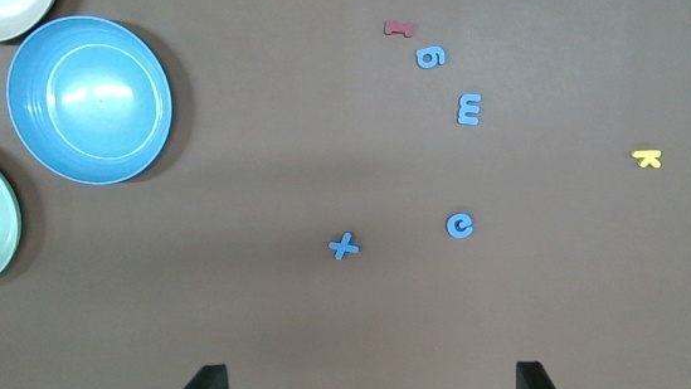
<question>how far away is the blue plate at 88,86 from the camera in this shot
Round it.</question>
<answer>approximately 24 in</answer>
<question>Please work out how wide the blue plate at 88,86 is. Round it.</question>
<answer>approximately 8 in</answer>
